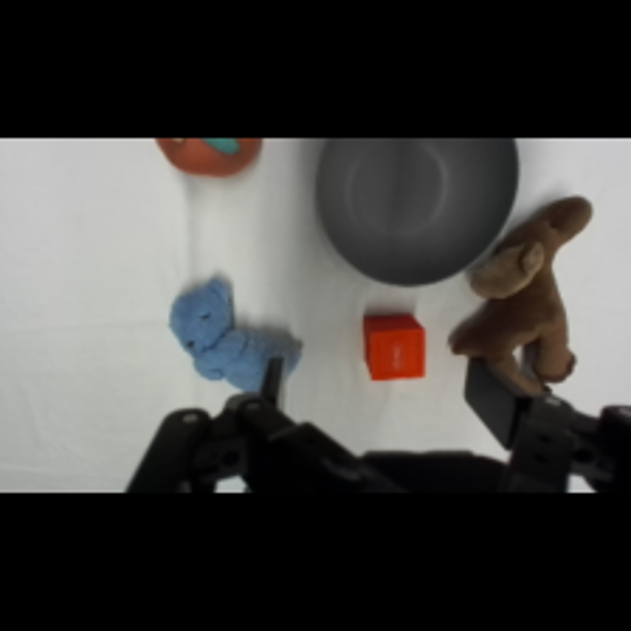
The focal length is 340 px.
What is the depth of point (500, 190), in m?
0.312
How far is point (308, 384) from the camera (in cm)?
42.7
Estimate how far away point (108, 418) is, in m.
0.445
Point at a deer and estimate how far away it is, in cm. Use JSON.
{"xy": [525, 302], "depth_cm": 34.2}
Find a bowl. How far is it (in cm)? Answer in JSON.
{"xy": [415, 201], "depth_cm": 35.9}
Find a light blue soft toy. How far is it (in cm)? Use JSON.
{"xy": [223, 333], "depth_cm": 37.1}
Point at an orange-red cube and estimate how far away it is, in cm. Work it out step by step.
Pixel: (392, 345)
Edges: (364, 346), (423, 346)
Size in the image = 423 − 364 = 59 px
True size ≈ 6.2 cm
Distance from the camera = focal length × true size ÷ size in the image = 340 × 6.2 ÷ 59 = 35.7 cm
